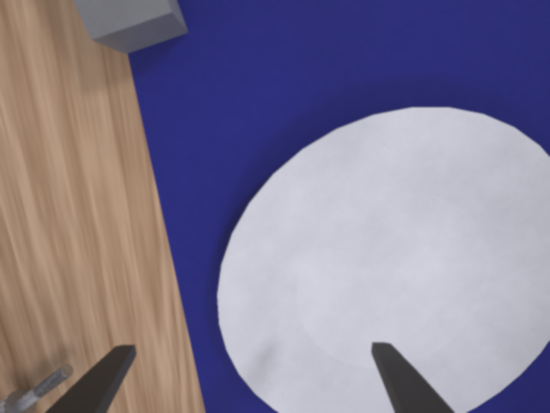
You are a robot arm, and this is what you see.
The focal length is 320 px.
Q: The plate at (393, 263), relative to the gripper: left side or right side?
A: Right
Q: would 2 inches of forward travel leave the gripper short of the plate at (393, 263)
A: Yep
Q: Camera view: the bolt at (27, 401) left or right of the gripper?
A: Left
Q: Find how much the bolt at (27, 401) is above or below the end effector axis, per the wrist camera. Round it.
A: 3 inches down
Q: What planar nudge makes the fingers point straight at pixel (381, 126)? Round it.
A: 2 inches right / 3 inches up
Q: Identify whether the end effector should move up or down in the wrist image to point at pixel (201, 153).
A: Up
